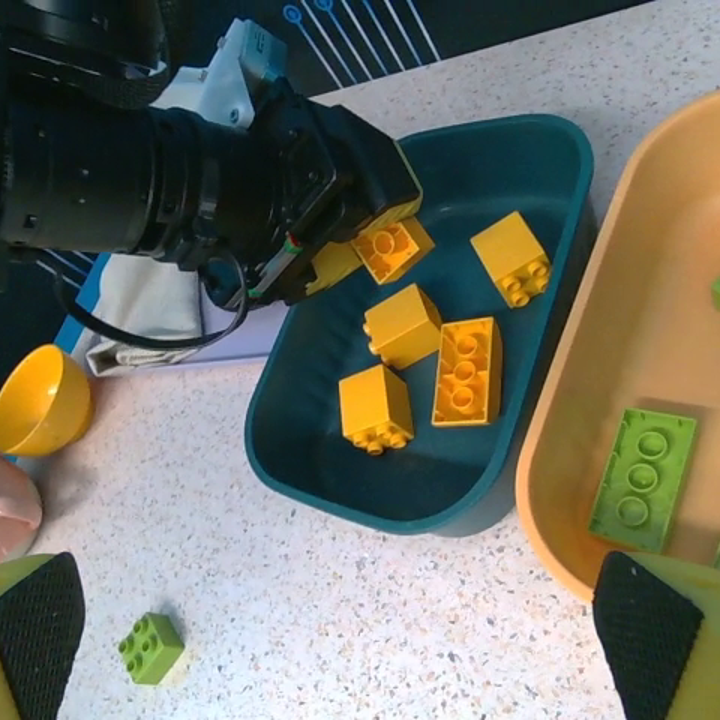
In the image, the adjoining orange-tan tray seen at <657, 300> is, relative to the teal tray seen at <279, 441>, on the right.
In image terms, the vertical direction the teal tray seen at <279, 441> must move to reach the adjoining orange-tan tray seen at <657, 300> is up.
